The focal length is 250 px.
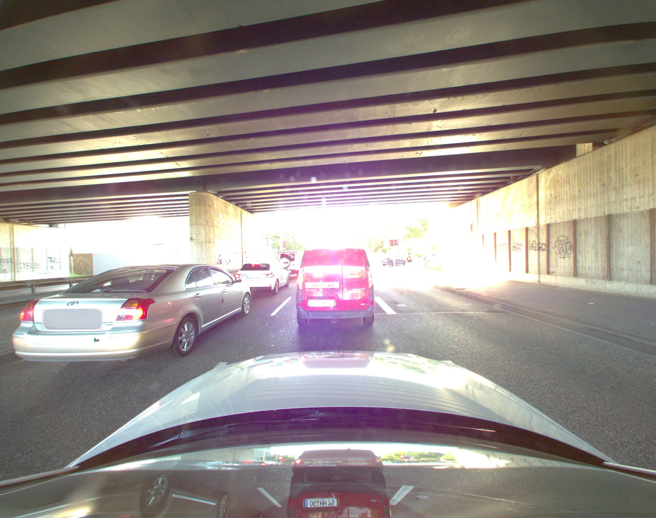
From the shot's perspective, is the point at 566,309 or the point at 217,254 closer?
the point at 566,309

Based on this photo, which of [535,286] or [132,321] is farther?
[535,286]

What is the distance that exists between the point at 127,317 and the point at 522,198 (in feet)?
46.2

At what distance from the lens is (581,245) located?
844 cm

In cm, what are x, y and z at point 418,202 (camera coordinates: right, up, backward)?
(631, 399, -1808)

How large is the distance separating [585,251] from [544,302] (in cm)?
339

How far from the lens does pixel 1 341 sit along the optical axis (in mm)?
4213

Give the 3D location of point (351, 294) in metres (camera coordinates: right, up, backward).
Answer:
(0.40, -0.77, -5.18)

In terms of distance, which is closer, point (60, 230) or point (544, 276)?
point (544, 276)

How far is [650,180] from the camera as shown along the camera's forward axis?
21.5ft

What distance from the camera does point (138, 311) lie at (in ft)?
10.2

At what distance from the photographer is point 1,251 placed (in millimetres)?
19105

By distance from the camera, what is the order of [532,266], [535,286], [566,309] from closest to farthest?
[566,309]
[535,286]
[532,266]

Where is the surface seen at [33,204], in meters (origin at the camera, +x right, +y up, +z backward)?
(-19.26, 3.33, -15.79)

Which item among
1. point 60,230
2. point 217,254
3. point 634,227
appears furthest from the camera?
point 60,230

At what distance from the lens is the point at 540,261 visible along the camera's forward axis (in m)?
10.2

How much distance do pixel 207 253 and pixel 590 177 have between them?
51.5 feet

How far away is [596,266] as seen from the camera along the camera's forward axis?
314 inches

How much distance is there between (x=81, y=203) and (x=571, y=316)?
2399cm

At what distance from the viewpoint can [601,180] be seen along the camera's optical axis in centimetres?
777

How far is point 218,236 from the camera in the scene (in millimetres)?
13444

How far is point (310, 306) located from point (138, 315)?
2875mm

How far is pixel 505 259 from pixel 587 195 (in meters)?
4.58
